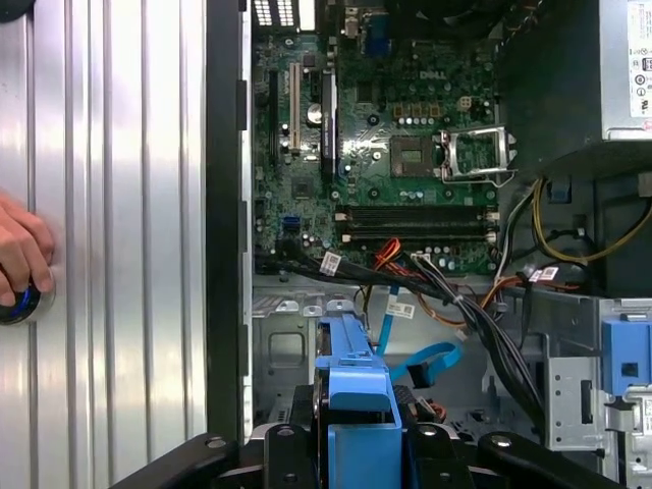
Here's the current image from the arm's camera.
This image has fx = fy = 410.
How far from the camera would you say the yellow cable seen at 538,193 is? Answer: 388 millimeters
